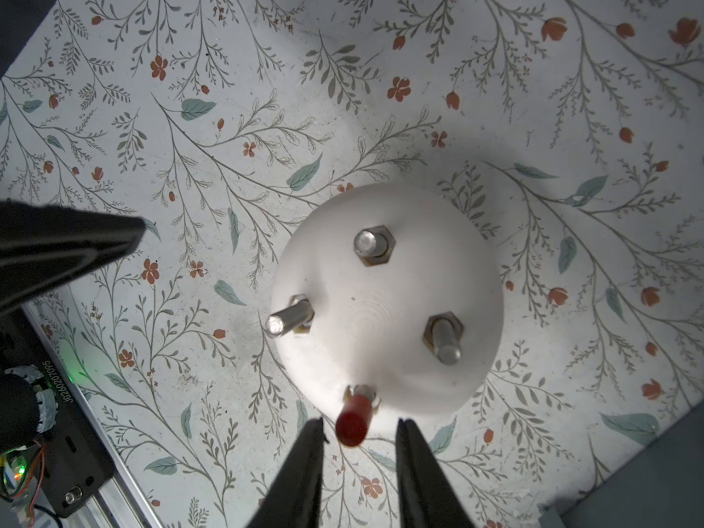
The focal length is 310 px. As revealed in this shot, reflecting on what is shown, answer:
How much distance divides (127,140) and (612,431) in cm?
42.4

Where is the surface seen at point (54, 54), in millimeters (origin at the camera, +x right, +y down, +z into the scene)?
(-273, -181, 292)

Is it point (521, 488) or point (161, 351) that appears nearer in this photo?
point (521, 488)

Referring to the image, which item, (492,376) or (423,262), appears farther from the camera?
(492,376)

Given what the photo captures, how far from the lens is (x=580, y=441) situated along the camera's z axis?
199mm

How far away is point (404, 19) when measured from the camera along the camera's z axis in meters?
0.22

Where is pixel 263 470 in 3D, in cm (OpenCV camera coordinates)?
(-7.1, 15.5, 25.3)

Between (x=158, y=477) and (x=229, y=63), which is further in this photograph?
(x=158, y=477)

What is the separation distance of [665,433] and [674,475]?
0.069 feet

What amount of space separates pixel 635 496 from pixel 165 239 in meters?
0.38

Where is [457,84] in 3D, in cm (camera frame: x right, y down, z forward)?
(7.4, -11.6, 21.1)

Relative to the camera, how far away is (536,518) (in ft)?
0.68

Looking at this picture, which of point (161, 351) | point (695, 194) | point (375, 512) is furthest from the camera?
point (161, 351)

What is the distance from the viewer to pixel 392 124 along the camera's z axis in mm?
223

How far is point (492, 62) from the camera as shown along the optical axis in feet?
0.68

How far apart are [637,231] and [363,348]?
7.84 inches

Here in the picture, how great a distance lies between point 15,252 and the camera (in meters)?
0.06

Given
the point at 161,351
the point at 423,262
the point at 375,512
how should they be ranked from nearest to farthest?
the point at 423,262, the point at 375,512, the point at 161,351

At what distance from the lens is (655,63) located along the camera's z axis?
184 mm

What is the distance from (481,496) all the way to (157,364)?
0.899ft

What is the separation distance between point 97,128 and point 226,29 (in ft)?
0.47

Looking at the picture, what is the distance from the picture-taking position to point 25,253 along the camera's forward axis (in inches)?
2.54

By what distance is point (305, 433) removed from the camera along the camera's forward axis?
0.269 ft
